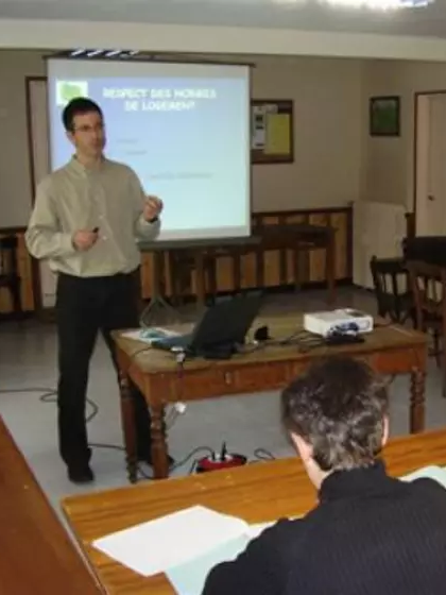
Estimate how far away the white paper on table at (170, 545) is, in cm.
193.4
